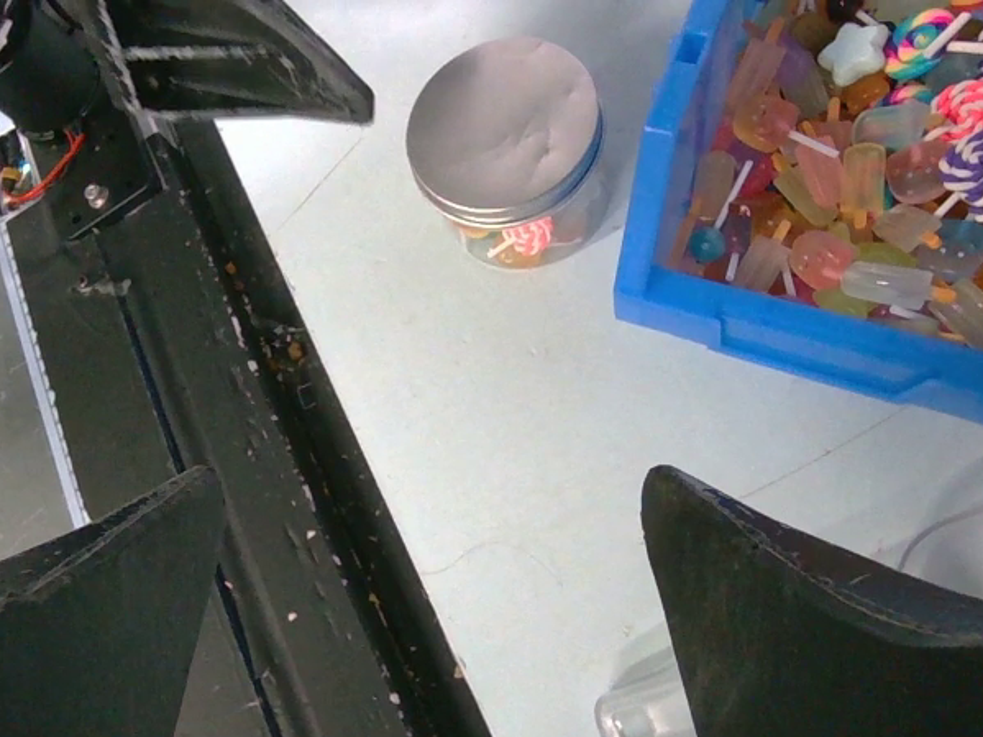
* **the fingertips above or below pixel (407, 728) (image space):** above
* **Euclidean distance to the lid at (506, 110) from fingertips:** 20.1 centimetres
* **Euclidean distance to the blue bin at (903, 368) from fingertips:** 19.0 centimetres
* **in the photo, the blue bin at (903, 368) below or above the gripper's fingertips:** above
